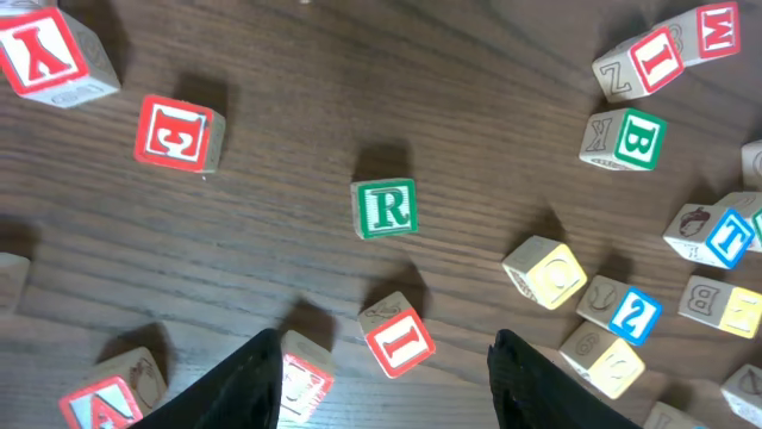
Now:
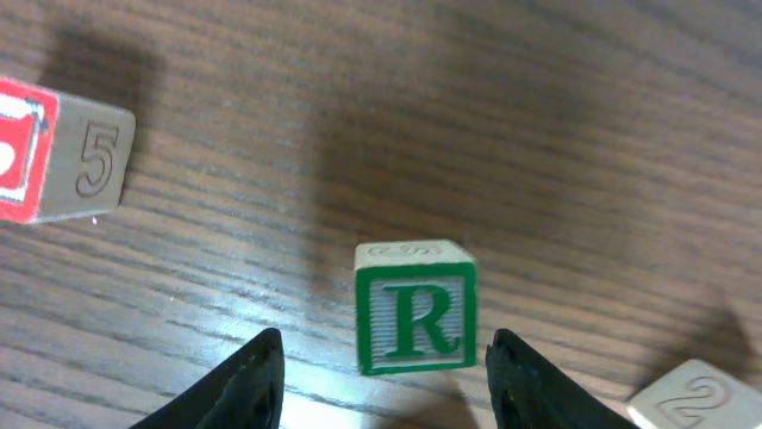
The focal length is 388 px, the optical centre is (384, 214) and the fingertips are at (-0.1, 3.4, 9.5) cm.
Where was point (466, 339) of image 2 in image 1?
[411, 215]
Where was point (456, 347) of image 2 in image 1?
[407, 219]
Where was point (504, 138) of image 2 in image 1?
[425, 121]
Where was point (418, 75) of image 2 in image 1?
[378, 90]
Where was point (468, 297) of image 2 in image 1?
[411, 195]
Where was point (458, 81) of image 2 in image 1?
[400, 92]
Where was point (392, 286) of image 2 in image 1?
[375, 192]
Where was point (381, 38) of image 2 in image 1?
[356, 72]
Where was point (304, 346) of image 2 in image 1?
[324, 241]
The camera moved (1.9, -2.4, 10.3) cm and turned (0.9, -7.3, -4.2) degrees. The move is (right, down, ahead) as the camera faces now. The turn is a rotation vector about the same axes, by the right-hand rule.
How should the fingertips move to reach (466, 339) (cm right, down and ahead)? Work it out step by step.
Match in image 1: (411, 215)
Lens distortion: small
Corrected for the turn = (411, 215) rotated by (-0.9, 7.3, 4.2) degrees = (461, 225)
Shift in y = 225 - 339 = -114 px
Pixels from centre = 225 - 214 = 11 px
Depth = (focal length · move down - pixels from centre · move ahead) / shift = (388 · (-2.4) - 11 · 10.3) / (-114) = (-931.2 - 113.3) / (-114) = -1044.5 / (-114) = 9.2 cm
Right of the camera = (x - centre x) · depth / focal length = (466 - 384) · 9.2 / 388 = 1.9 cm
Down from the camera = (y - centre y) · depth / focal length = (339 - 214) · 9.2 / 388 = 3.0 cm
From the fingertips = (right, down, depth) - fingertips = (1.9, 3.0, 9.2) - (-0.1, 3.4, 9.5) = (2.0, -0.4, -0.3) cm
Between the fingers? maybe
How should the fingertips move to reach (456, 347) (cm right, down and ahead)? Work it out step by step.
Match in image 1: (407, 219)
Lens distortion: small
Corrected for the turn = (407, 219) rotated by (-0.9, 7.3, 4.2) degrees = (457, 229)
Shift in y = 229 - 347 = -118 px
Pixels from centre = 229 - 214 = 15 px
Depth = (focal length · move down - pixels from centre · move ahead) / shift = (388 · (-2.4) - 15 · 10.3) / (-118) = (-931.2 - 154.5) / (-118) = -1085.7 / (-118) = 9.2 cm
Right of the camera = (x - centre x) · depth / focal length = (456 - 384) · 9.2 / 388 = 1.7 cm
Down from the camera = (y - centre y) · depth / focal length = (347 - 214) · 9.2 / 388 = 3.2 cm
From the fingertips = (right, down, depth) - fingertips = (1.7, 3.2, 9.2) - (-0.1, 3.4, 9.5) = (1.8, -0.2, -0.3) cm
Between the fingers? yes
